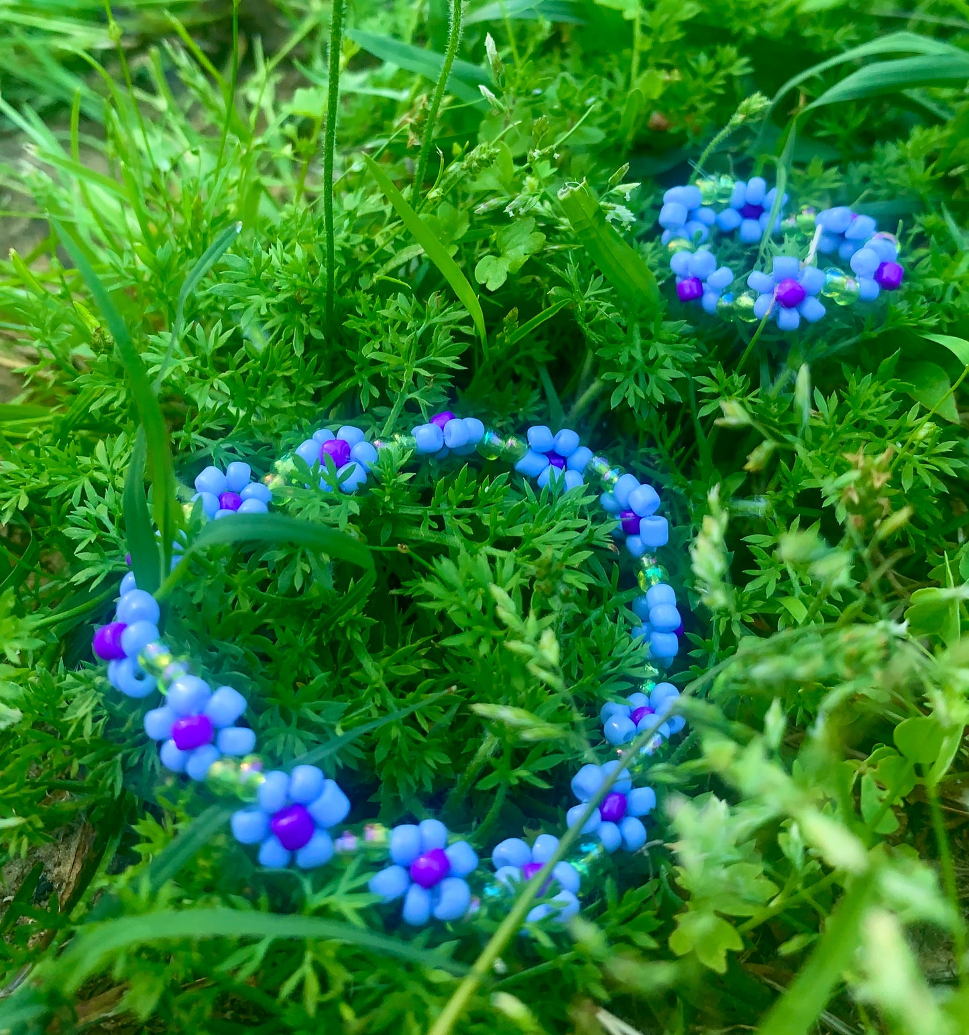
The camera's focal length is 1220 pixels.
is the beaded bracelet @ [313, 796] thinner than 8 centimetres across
yes
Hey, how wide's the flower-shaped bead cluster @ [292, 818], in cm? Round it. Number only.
1
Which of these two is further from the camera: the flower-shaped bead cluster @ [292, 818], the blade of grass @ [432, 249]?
blade of grass
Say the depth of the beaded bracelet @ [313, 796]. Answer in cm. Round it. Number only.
13
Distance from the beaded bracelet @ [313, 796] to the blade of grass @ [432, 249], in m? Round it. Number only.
0.07
